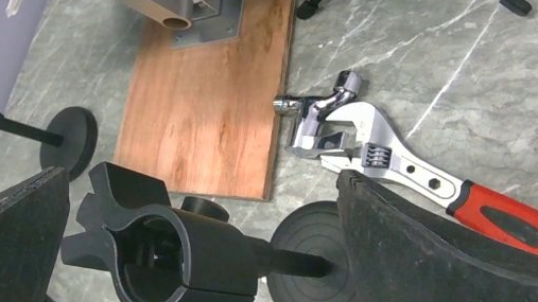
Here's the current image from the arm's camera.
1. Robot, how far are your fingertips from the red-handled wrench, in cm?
25.5
